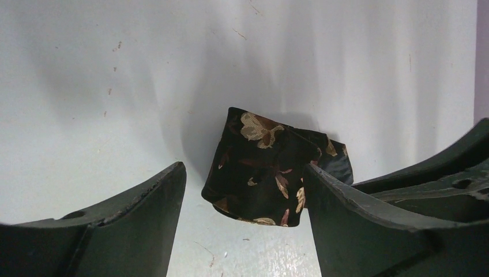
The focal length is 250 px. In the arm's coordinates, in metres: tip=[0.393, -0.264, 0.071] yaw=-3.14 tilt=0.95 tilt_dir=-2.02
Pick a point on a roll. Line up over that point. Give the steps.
Roll: pixel (262, 173)
Spot straight below the gripper: (232, 165)
Offset right in the image: about 0.016 m
Offset up in the image: about -0.005 m
Image right, in the arm's axes = (cos(yaw), sin(yaw)) = (cos(-3.14), sin(-3.14)) = (-1.000, -0.002)
Image up, in the arm's axes = (-sin(yaw), cos(yaw)) = (0.002, -1.000)
Move = offset right * image right + offset up * image up = 0.016 * (-1.000, -0.002) + (-0.005) * (0.002, -1.000) = (-0.016, 0.005) m
Target = tip + move = (0.393, -0.264) + (-0.016, 0.005) = (0.377, -0.259) m
Length of the move = sqrt((-0.016)^2 + 0.005^2) = 0.017 m
Lined up already (within 0.02 m)? 0.017 < 0.02, so yes
